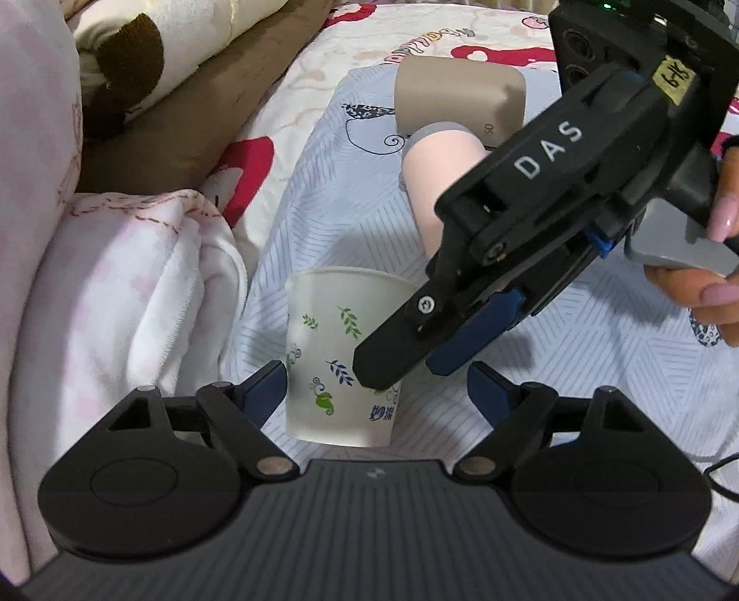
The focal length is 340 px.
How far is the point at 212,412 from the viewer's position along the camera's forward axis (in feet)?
0.26

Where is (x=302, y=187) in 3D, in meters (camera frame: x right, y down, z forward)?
(-0.059, -0.084, 0.276)

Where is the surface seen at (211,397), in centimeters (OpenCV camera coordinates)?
(-4.7, 3.2, 8.9)

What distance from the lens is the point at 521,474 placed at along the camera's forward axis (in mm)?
55

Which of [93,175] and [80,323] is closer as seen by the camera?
[80,323]

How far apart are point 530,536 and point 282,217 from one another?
0.26m

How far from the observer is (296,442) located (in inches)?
7.20

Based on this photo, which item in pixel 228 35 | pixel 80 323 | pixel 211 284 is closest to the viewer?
pixel 80 323

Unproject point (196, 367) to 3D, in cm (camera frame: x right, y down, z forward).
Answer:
(-11.0, 5.0, 19.1)

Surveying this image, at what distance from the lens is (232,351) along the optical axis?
0.675 ft

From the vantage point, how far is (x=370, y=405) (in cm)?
14.3

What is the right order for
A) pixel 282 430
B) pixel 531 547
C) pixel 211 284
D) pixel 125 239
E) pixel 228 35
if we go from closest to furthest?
pixel 531 547
pixel 125 239
pixel 282 430
pixel 211 284
pixel 228 35

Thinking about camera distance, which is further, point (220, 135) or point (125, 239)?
point (220, 135)

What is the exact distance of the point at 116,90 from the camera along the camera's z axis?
20.5 centimetres

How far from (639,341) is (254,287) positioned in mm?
266

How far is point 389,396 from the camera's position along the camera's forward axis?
147mm

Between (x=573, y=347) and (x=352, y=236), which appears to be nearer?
(x=573, y=347)

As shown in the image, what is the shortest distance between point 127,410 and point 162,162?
269 millimetres

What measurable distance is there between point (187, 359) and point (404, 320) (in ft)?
0.50

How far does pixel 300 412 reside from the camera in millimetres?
144

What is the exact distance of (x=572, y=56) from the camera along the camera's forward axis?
0.11m

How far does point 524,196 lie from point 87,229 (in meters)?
0.21

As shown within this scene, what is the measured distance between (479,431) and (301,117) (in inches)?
14.52
